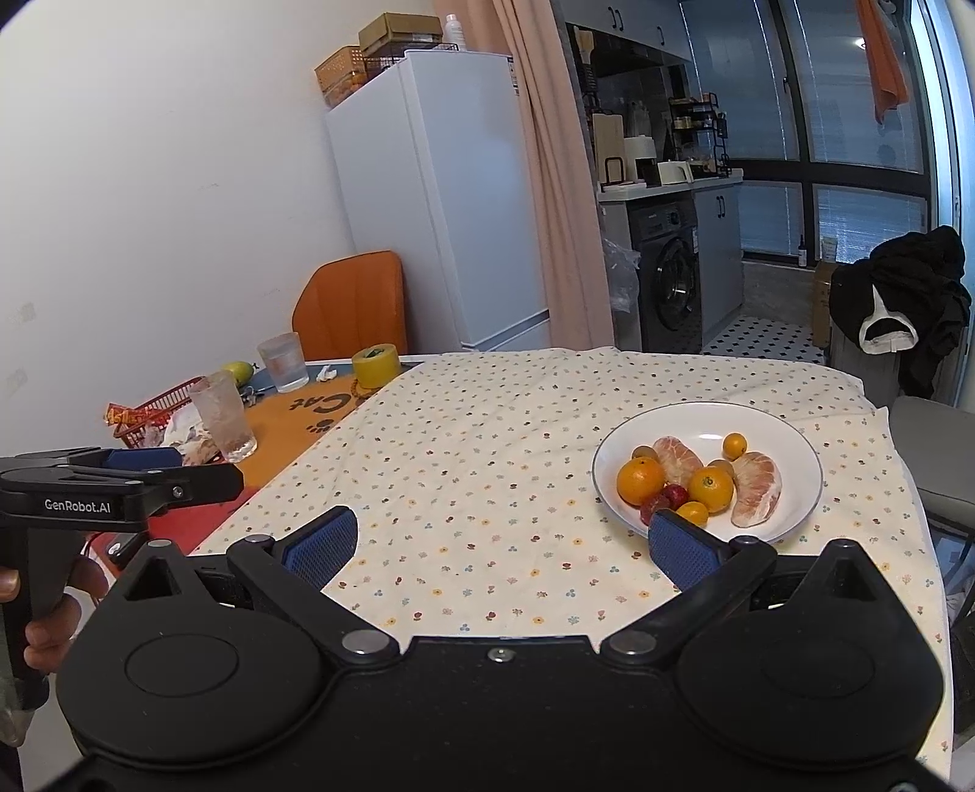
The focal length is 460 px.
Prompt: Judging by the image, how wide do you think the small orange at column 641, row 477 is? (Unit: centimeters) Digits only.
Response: 4.4

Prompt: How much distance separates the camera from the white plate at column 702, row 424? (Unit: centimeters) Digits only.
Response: 43.2

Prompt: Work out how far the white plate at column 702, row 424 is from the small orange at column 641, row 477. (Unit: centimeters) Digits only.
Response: 11.8

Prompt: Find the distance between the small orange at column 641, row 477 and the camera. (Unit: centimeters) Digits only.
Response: 36.4

